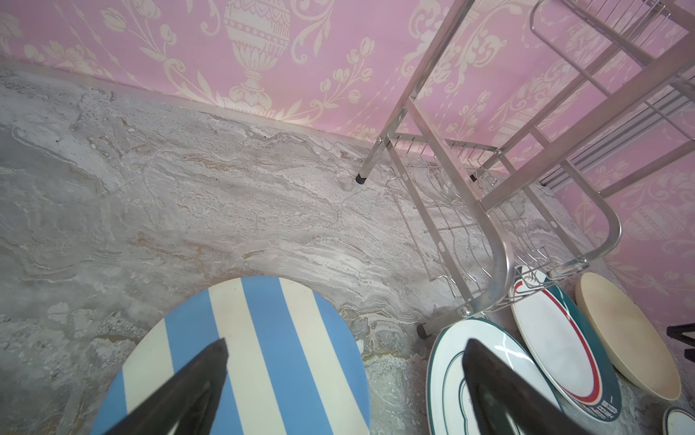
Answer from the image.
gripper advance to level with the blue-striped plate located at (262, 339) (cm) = 9.5
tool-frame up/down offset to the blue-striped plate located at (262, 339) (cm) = 11.4 down
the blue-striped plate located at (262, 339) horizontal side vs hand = left
